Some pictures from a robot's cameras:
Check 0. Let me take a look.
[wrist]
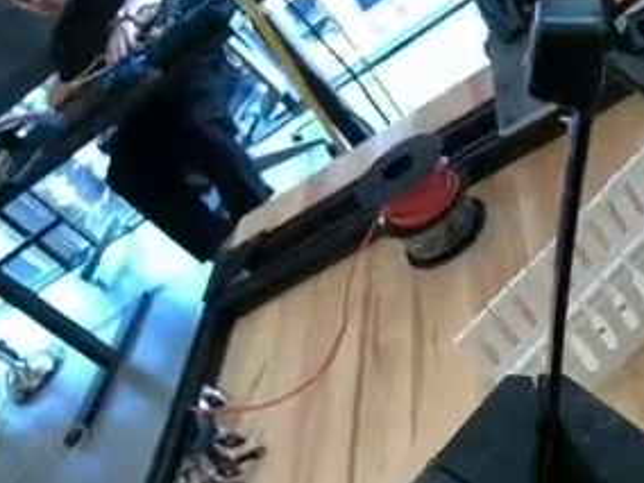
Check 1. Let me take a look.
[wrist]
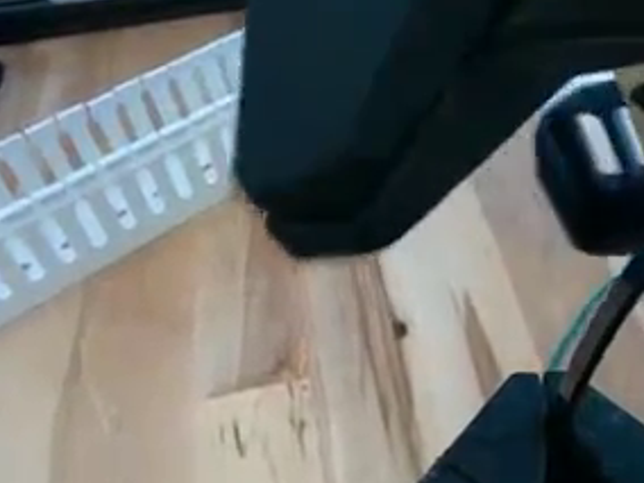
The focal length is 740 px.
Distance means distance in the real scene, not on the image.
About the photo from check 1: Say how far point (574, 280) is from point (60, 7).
about 1.2 ft

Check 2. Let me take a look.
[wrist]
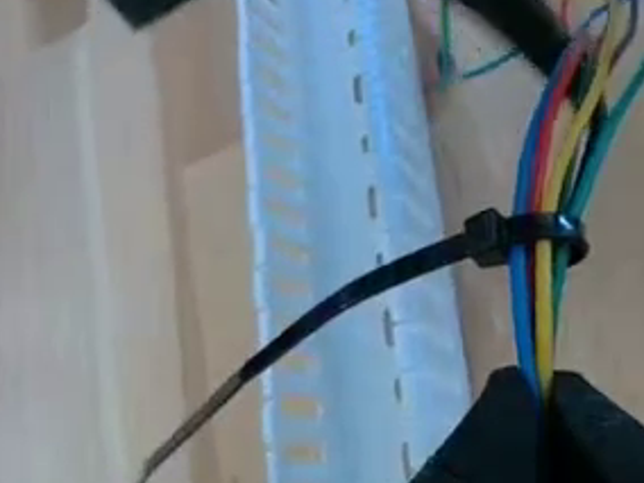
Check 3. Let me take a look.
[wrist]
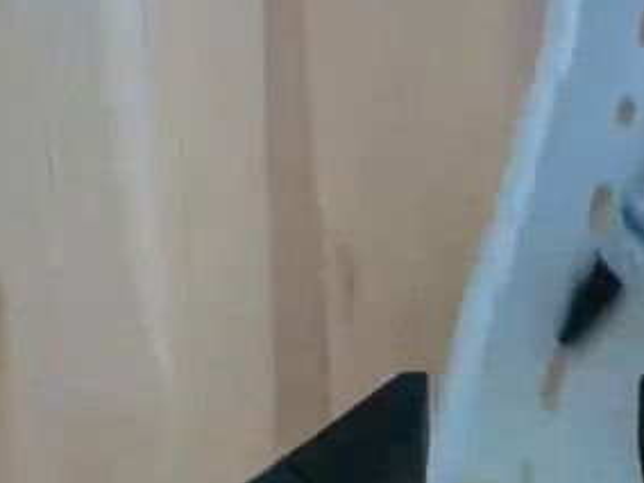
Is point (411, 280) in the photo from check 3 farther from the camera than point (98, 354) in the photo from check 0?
nope

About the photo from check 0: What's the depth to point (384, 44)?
about 10.7 ft

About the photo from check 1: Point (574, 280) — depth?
about 1.0 ft

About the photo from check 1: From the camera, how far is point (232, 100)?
about 1.1 ft

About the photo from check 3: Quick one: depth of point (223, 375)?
about 0.7 ft

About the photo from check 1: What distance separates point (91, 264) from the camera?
about 1.1 ft

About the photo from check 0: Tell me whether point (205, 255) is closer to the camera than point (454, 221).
nope

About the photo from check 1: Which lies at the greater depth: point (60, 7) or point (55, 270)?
point (60, 7)

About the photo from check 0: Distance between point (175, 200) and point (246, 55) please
about 1.9 ft

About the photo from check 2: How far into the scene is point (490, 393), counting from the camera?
about 0.3 ft

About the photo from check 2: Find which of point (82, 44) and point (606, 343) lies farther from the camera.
point (82, 44)

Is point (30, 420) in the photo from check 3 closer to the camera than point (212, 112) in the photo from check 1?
yep

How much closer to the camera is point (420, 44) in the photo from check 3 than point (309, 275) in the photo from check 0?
1.3 ft

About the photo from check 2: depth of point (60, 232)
about 1.2 ft

